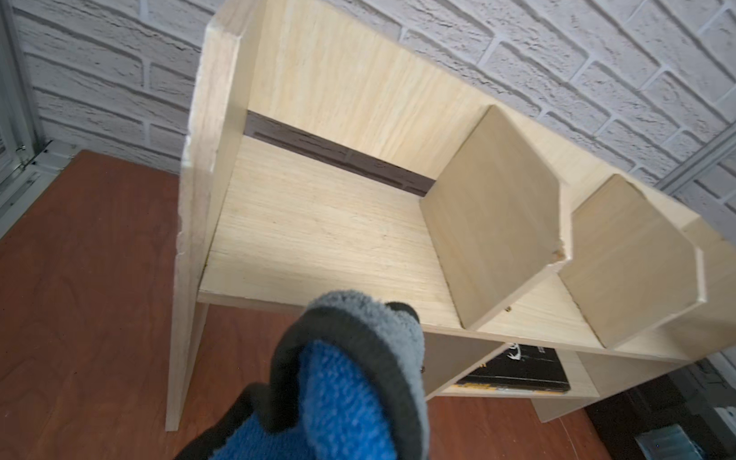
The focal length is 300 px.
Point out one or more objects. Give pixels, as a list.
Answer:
- fabric (349,377)

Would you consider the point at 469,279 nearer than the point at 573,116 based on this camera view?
Yes

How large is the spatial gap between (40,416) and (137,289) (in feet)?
0.448

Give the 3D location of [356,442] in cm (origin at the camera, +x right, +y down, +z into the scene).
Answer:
(-0.2, 3.8, 5.7)

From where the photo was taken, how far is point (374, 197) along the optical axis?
11.53 inches

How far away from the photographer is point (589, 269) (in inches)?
13.48

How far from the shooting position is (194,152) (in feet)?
0.390

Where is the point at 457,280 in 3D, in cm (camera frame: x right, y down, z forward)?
(7.5, 4.0, 25.0)

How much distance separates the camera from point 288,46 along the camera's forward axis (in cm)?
21.9

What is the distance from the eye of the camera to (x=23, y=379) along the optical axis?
0.951 ft

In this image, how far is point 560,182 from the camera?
188 millimetres

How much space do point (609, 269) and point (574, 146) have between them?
5.17 inches

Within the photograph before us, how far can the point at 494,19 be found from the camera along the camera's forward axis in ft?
1.479

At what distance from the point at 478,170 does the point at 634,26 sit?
459 mm

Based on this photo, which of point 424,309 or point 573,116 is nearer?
point 424,309

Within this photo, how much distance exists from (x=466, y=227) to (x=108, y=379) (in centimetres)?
38.8

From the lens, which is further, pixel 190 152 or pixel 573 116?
pixel 573 116

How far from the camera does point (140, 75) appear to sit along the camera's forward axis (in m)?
0.441
